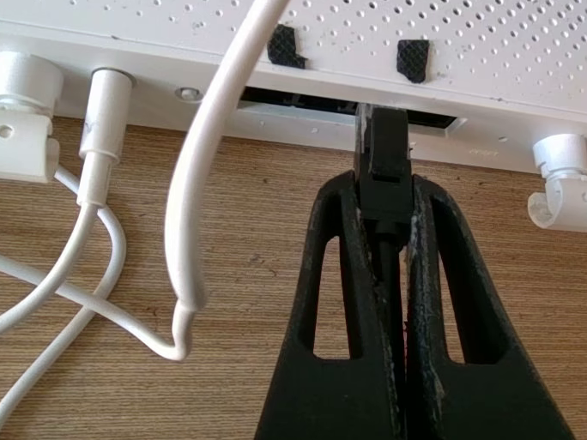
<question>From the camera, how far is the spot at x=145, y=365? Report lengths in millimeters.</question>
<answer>Depth: 139 millimeters.</answer>
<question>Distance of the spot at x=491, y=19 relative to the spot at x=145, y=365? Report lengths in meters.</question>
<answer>~0.130 meters</answer>
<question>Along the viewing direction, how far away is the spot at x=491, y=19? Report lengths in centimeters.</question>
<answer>It's about 15.1 centimeters away.</answer>
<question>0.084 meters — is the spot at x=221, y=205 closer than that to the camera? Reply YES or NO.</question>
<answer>NO.</answer>
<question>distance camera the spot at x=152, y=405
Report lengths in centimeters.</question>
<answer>Somewhere near 13.6 centimeters.</answer>
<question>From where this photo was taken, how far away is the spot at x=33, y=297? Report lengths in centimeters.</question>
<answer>Somewhere near 12.0 centimeters.</answer>
